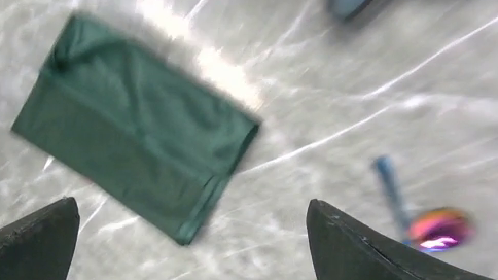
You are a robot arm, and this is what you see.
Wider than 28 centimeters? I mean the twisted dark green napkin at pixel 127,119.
no
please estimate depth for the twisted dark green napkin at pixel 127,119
440 millimeters
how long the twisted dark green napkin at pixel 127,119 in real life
240 millimeters
